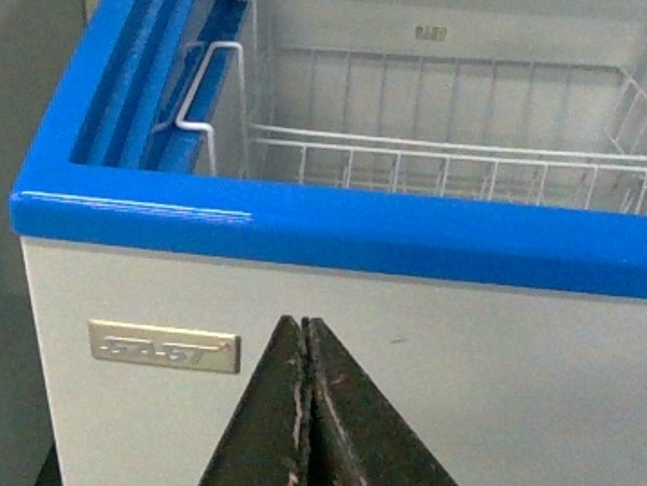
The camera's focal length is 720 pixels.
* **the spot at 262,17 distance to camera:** 26.4 inches.
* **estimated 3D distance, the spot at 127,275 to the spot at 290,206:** 3.1 inches.
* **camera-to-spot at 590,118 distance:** 33.2 inches.
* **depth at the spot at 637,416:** 13.8 inches.
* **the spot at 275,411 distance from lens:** 3.1 inches.
